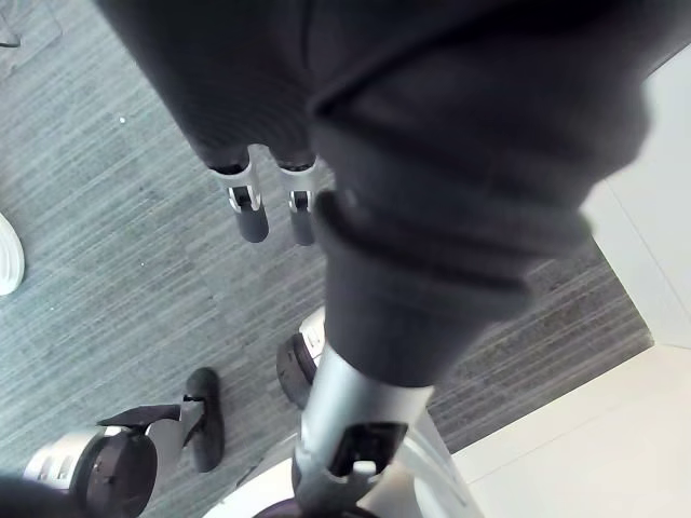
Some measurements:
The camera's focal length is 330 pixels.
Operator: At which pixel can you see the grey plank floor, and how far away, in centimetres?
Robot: 130,269, 58.1 cm
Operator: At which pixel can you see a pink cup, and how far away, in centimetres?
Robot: Not found.
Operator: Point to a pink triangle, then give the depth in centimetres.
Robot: No pink triangle in view.
